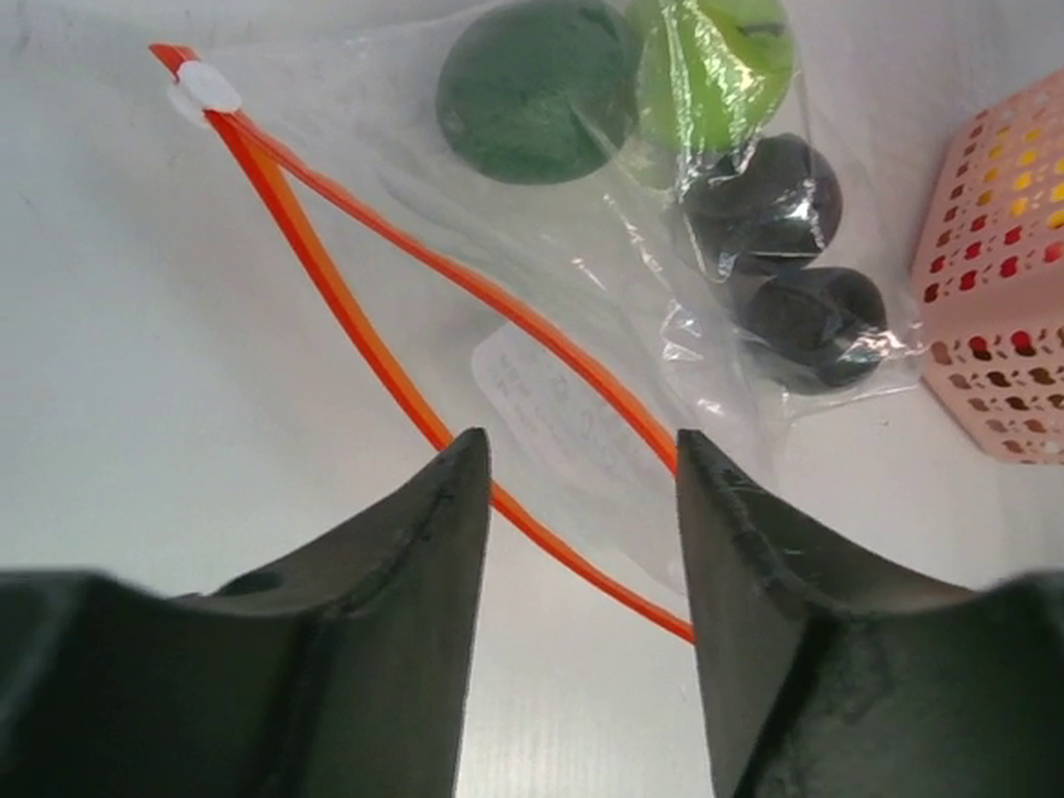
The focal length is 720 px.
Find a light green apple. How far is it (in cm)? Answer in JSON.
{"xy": [707, 17], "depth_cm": 27.6}
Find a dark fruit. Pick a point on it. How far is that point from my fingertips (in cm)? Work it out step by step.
Where the fingertips would meet: at (581, 448), depth ≈ 14.9 cm
Dark fruit: at (536, 90), depth ≈ 23.2 cm
Forward = object depth − fingertip depth = 23.2 − 14.9 = 8.3 cm
Right of the fingertips ≈ -1.6 cm
Down from the fingertips ≈ -10.6 cm
Total distance = √(forward² + right² + down²) = √(8.3² + (-1.6)² + (-10.6)²) = 13.6 cm
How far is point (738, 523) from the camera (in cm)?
9.4
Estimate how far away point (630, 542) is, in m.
0.292
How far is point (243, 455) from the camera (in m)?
0.217
